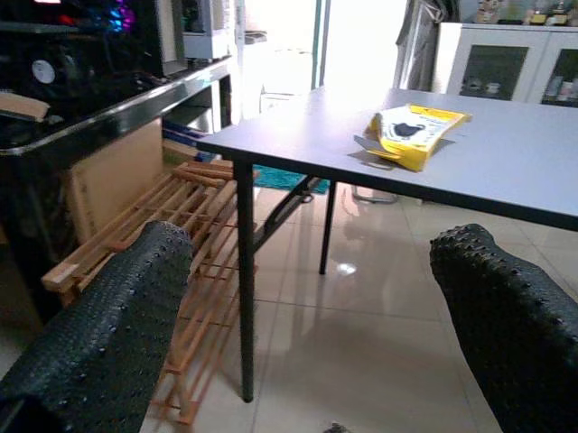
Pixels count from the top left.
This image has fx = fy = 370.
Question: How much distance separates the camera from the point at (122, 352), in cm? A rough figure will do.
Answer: Approximately 6 cm

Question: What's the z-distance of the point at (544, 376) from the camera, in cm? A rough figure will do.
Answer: Approximately 6 cm

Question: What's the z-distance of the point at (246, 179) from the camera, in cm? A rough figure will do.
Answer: Approximately 61 cm

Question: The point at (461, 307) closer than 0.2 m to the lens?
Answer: Yep

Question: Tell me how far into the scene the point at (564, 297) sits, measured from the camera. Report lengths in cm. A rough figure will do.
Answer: Approximately 7 cm

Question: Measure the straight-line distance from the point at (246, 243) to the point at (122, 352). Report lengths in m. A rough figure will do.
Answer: Approximately 0.63 m

